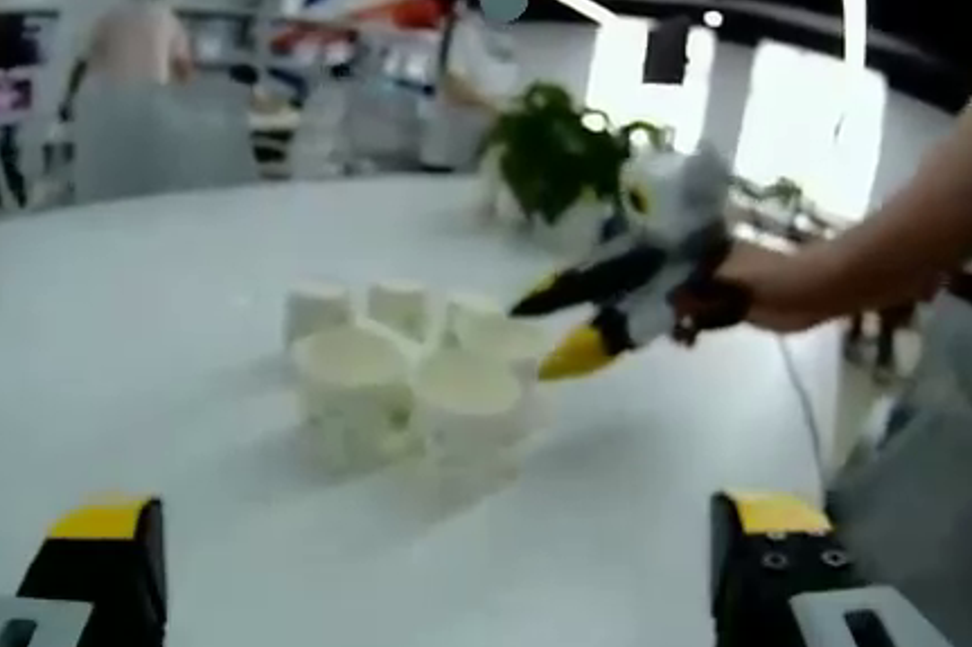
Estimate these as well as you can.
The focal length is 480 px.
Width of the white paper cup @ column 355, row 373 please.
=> 71mm.
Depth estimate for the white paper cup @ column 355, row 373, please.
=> 295mm.
